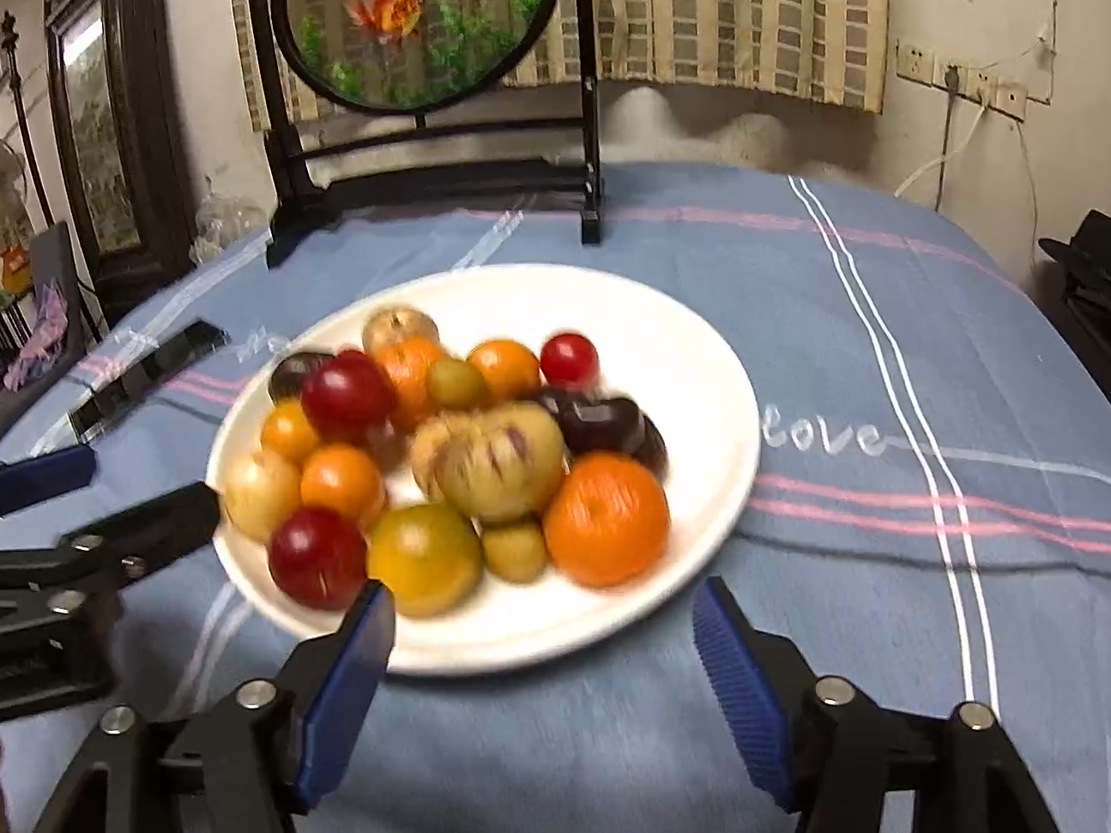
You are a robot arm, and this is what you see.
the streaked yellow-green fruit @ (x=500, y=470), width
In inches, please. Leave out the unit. 1.7
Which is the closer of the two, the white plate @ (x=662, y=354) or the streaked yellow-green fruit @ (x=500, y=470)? streaked yellow-green fruit
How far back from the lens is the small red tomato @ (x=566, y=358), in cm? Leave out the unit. 25.6
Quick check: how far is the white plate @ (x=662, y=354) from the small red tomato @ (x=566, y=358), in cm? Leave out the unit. 5.3
